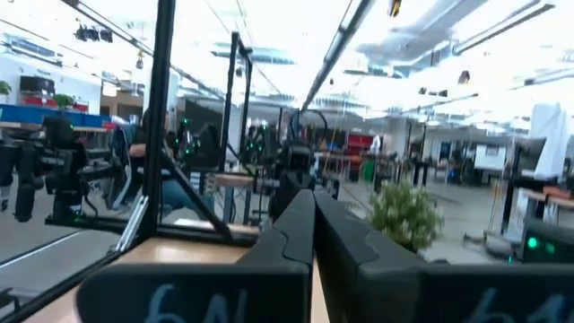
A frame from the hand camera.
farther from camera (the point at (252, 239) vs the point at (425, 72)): The point at (425, 72).
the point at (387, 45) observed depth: 4.34m.
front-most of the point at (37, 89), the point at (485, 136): The point at (37, 89).
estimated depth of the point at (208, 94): 4.65m.
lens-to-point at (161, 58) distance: 0.76m.
